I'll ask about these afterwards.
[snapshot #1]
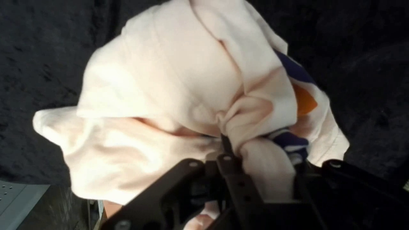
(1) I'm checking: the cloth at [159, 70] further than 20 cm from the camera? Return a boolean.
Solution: false
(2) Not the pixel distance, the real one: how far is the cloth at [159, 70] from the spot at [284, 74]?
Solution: ~6.9 cm
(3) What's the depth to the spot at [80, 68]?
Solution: ~17.7 cm
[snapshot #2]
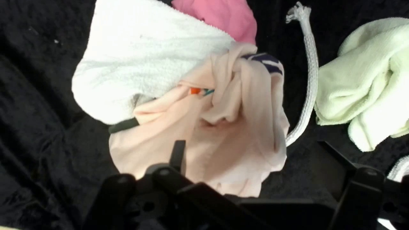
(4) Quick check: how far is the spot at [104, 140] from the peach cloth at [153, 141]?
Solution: ~13.8 cm
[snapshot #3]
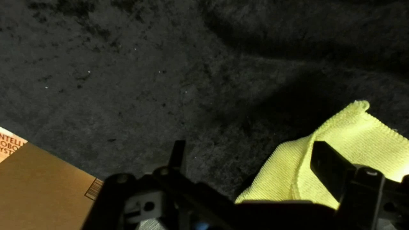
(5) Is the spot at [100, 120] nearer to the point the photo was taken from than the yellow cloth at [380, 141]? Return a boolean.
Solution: false
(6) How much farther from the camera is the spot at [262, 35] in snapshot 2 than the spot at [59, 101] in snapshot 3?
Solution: 10.6 cm
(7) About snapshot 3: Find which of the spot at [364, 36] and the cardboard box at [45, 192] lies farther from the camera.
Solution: the cardboard box at [45, 192]
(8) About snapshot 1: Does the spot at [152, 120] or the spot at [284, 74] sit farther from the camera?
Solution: the spot at [152, 120]
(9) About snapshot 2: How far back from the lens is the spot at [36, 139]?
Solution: ~35.3 cm
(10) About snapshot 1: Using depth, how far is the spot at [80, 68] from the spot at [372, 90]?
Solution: ~21.4 cm
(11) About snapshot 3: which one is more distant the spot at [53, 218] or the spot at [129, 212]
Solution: the spot at [53, 218]
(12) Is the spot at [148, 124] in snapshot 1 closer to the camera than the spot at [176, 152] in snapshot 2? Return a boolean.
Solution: false
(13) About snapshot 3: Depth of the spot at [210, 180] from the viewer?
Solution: ~24.3 cm
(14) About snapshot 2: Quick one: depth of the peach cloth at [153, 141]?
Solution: ~25.8 cm
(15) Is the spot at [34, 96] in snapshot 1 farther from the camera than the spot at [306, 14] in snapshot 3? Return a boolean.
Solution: true
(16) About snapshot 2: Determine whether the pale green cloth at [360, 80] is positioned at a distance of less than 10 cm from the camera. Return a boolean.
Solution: false
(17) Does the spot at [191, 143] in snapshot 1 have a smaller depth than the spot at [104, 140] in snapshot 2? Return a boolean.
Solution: true
